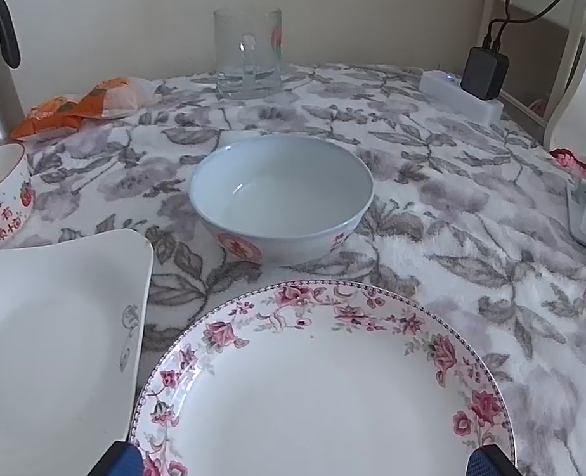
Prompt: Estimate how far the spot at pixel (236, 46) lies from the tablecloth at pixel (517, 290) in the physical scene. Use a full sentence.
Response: As the crow flies, the tablecloth at pixel (517, 290) to the spot at pixel (236, 46) is 15.1 in.

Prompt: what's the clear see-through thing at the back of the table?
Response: it's a glass mug with a handle.

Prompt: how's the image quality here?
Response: it's a bit soft and grainy, with fairly dim, muted light.

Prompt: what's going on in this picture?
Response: a table with a grey floral cloth holds a flower-rimmed plate, a bowl, a plain white dish, a glass mug and some orange packaging, with a charger plugged in at the back.

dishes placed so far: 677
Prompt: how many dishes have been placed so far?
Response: 677 dishes

